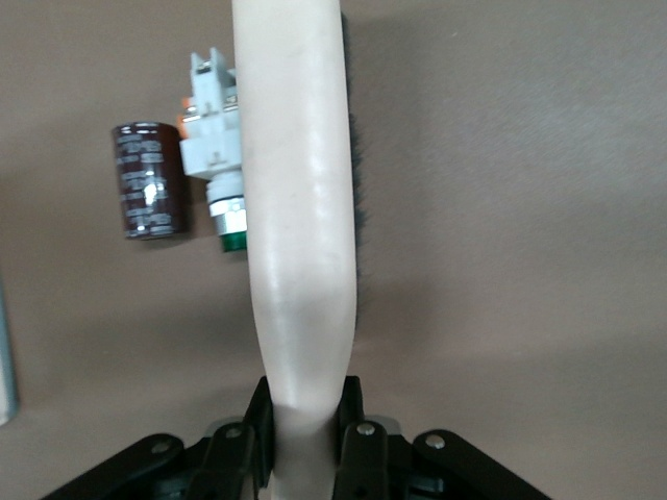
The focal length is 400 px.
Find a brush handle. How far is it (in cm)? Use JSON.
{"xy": [290, 61], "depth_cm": 12.4}
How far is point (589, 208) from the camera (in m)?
0.160
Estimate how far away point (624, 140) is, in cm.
15.6
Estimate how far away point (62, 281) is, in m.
0.213
